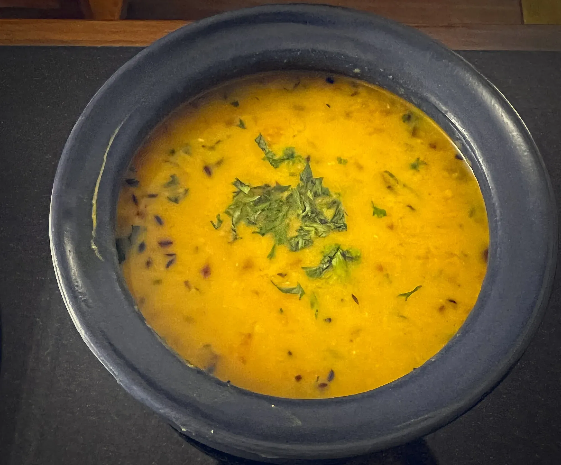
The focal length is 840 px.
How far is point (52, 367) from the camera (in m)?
0.323
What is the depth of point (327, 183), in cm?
31.7
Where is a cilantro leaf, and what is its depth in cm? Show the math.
Position in the image: (332, 261)
Endpoints: (305, 273), (359, 250)
Apparent span = √((359 - 305)² + (273 - 250)²) = 59 px
Real span ≈ 2.1 cm
Distance from the camera = focal length × real span / apparent span = 840 × 2.1 / 59 = 29.9 cm
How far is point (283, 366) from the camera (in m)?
0.292
